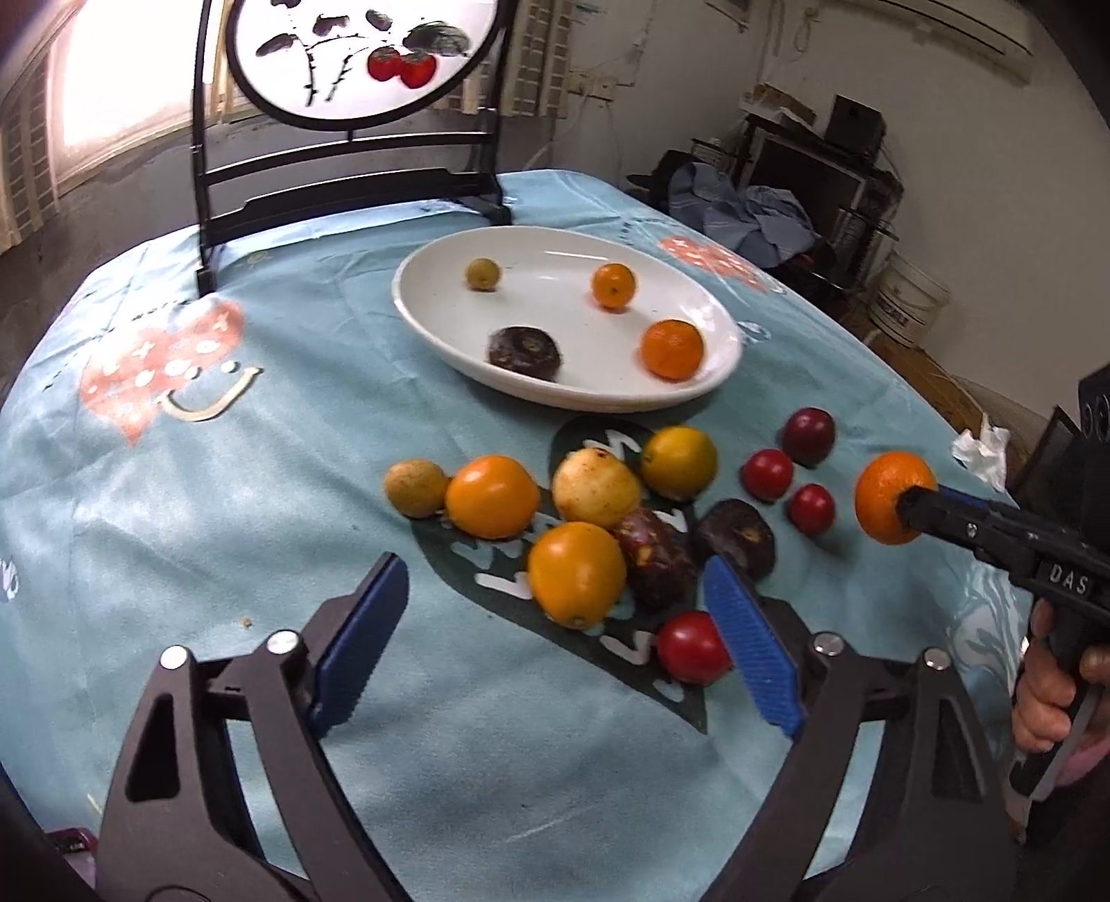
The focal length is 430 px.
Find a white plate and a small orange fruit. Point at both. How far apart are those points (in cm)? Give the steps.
White plate: pixel (549, 267), depth ≈ 37.2 cm
Small orange fruit: pixel (491, 502), depth ≈ 17.1 cm
Offset in the image plane ≈ 18.6 cm
Depth offset = 37.2 - 17.1 = 20.1 cm
Straight-line distance = sqrt(offset in the image plane^2 + depth offset^2) = sqrt(18.6^2 + 20.1^2) = 27.4 cm
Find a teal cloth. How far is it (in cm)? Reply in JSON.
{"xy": [503, 765], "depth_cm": 11.7}
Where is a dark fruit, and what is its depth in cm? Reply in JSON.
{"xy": [734, 531], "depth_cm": 18.4}
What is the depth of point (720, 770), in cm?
12.1
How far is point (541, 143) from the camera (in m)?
1.009
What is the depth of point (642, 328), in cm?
32.7
